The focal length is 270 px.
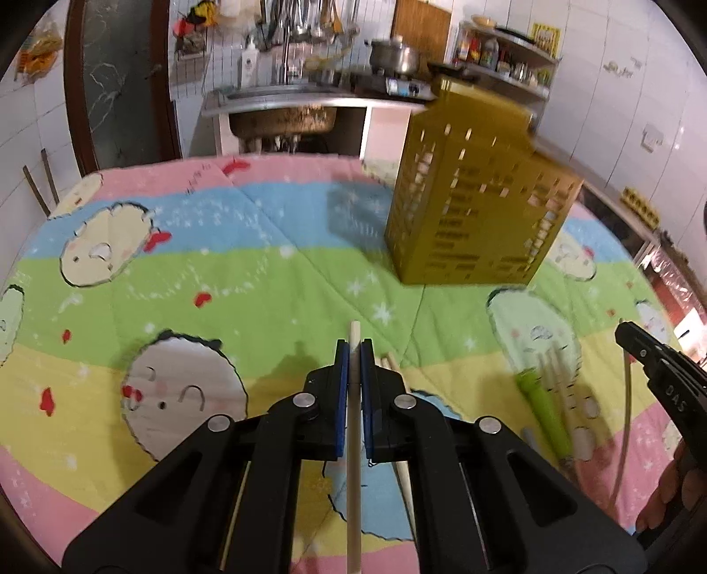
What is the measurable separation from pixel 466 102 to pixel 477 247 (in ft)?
0.427

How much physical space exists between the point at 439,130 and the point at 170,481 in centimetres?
20.4

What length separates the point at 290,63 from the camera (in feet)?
3.393

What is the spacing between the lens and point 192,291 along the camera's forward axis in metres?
0.193

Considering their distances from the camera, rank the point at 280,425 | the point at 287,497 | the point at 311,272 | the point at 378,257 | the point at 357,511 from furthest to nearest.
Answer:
the point at 378,257
the point at 311,272
the point at 357,511
the point at 280,425
the point at 287,497

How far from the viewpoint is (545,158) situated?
0.670ft

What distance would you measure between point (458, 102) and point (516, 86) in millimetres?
2111

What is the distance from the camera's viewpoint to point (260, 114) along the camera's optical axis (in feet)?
2.713

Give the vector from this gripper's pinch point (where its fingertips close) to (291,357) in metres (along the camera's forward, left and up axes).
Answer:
(0.041, 0.040, -0.016)

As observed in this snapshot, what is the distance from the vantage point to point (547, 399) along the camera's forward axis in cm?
15.4

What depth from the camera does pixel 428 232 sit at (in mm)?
194

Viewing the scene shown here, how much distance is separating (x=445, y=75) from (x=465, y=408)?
1590mm

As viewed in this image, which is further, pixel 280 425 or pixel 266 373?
pixel 266 373

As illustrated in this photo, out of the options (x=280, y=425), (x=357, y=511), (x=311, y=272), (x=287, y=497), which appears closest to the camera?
(x=287, y=497)

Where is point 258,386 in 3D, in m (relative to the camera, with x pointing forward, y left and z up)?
(0.155, 0.059, -0.066)

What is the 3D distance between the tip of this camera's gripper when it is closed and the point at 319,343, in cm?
5.6

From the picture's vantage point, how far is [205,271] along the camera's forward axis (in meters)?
0.207

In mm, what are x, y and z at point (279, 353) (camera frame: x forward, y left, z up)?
(172, 49, -48)

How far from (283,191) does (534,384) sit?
312 mm

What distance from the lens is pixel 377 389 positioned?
79 mm

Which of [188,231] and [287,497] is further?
[188,231]

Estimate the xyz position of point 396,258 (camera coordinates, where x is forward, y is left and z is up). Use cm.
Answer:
(24.0, -3.8, 2.0)

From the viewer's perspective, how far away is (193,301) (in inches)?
7.35

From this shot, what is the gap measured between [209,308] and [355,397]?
140 millimetres

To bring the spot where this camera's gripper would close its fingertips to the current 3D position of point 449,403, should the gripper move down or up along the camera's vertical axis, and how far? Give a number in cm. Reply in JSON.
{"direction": "down", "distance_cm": 4.6}

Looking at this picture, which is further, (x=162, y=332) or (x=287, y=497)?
(x=162, y=332)

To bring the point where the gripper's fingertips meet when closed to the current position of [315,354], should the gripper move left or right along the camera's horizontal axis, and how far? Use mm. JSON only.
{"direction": "left", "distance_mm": 25}
